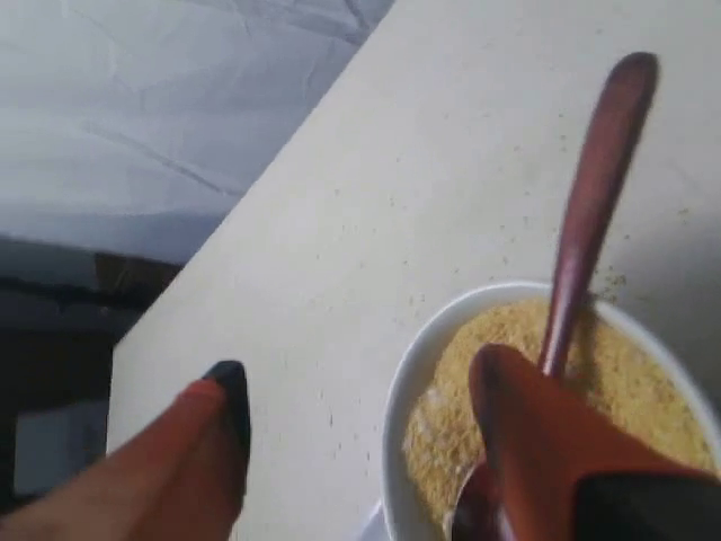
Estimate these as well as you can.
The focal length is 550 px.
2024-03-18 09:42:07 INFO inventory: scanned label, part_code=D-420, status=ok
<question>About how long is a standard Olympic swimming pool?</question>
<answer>A standard Olympic swimming pool is 50 metres long.</answer>
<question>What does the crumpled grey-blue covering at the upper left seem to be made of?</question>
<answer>Fabric or thin sheeting</answer>
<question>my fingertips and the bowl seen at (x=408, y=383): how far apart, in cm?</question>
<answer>9.5</answer>
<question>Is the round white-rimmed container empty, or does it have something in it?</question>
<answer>It has a yellowish-brown, grainy material in it.</answer>
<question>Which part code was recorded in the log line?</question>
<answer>D-420</answer>
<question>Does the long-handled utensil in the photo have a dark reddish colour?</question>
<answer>Yes, the long-handled utensil is dark red.</answer>
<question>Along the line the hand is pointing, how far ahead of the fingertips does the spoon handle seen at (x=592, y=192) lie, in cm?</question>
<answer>4.5</answer>
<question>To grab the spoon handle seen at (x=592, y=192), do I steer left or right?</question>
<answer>right</answer>
